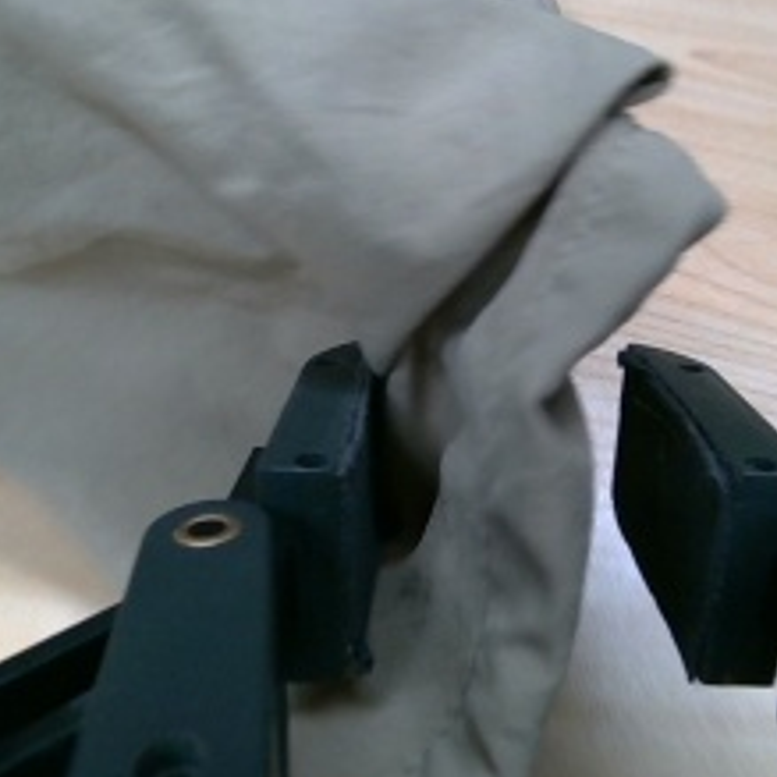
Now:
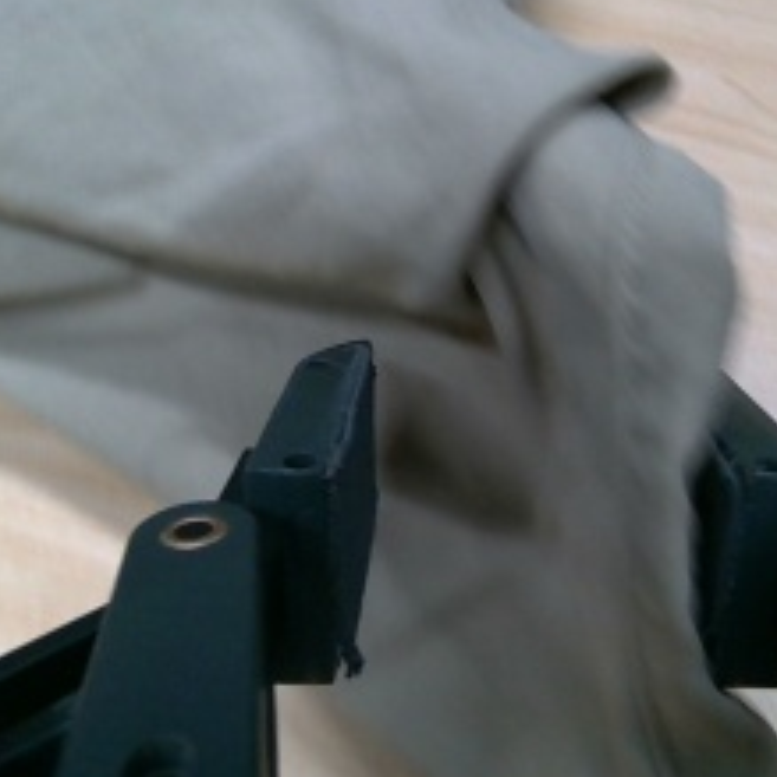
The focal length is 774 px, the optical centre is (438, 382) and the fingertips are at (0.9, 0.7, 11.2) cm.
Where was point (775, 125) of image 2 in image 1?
[733, 278]
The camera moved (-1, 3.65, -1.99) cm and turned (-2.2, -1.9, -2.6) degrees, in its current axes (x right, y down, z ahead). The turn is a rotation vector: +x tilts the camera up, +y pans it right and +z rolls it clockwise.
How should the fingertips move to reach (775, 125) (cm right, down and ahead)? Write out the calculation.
Same point in image 1: (733, 278)
Lens distortion: small
Corrected for the turn = (733, 278) rotated by (2.2, 1.9, 2.6) degrees = (770, 260)
Parallax in y = 260 - 125 = 135 px
Pixels from centre = 260 - 382 = -122 px
Depth = (focal length * move down - pixels from centre * move ahead) / parallax = (774 * 3.65 - (-122) * (-1.99)) / 135 = (2825.1 - 242.78) / 135 = 2582.32 / 135 = 19.1 cm
Right of the camera = (x - centre x) * depth / focal length = (775 - 438) * 19.1 / 774 = 8.3 cm
Down from the camera = (y - centre y) * depth / focal length = (125 - 382) * 19.1 / 774 = -6.3 cm
Offset = (right, down, depth) - fingertips = (8.3, -6.3, 19.1) - (0.9, 0.7, 11.2) = (7.4, -7.0, 7.9) cm
Is that point where the fingertips would close? no
